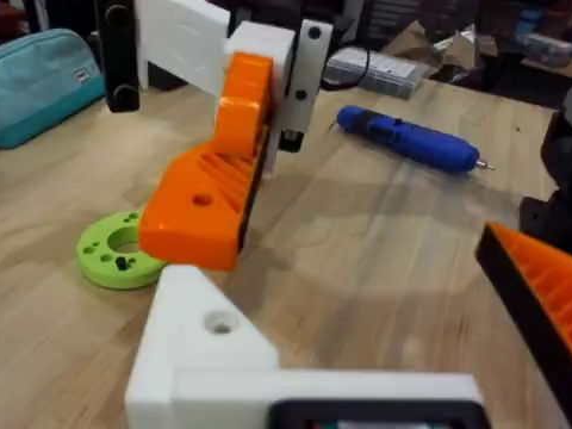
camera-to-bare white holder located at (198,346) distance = 0.104 m
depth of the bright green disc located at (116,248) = 0.401 m
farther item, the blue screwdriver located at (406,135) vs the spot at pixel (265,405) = The blue screwdriver located at (406,135)
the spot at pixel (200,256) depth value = 0.166 m
